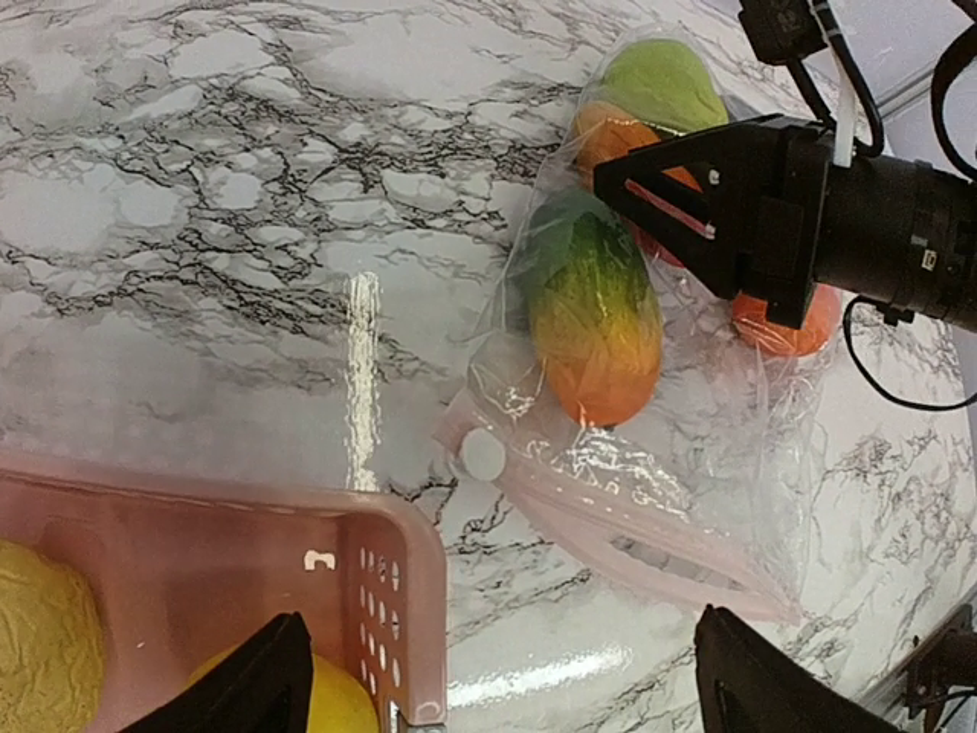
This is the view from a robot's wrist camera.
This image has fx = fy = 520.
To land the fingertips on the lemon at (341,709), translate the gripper 5.1 centimeters left, 6.4 centimeters down and 1.7 centimeters forward.
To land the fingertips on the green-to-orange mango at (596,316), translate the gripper 3.9 centimeters right, 2.4 centimeters up and 14.0 centimeters forward.
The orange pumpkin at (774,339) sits 27.6 centimeters from the gripper's fingertips.
